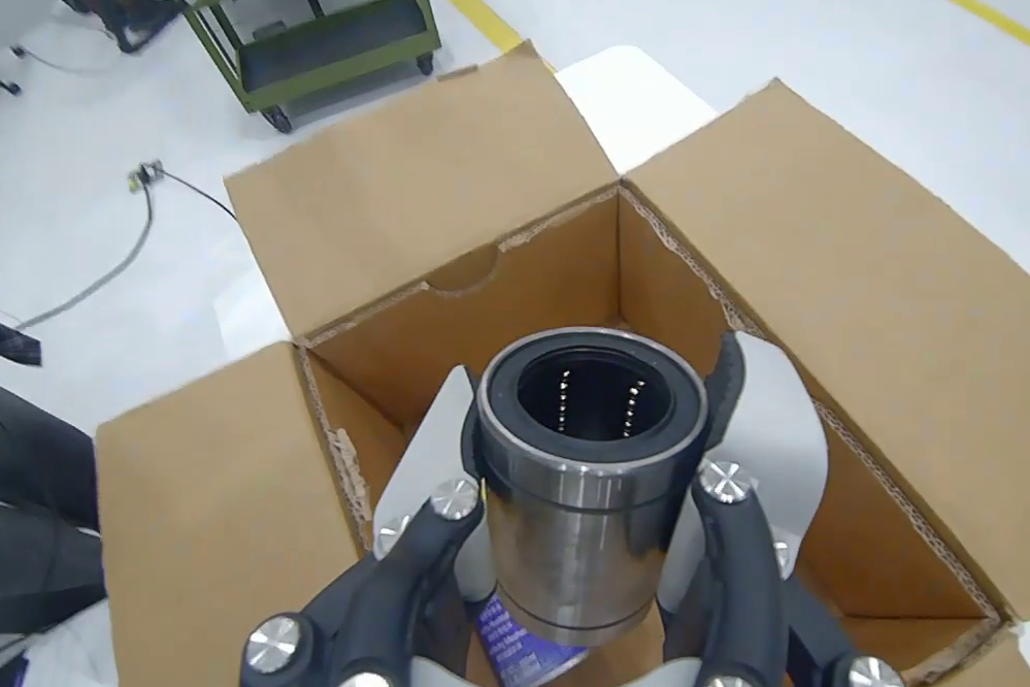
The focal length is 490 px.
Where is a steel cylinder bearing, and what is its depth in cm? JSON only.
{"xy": [589, 488], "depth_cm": 9.2}
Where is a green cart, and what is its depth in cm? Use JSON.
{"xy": [338, 25], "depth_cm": 155.3}
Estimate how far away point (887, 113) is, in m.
1.464
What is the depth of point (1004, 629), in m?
0.189
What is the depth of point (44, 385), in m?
1.191
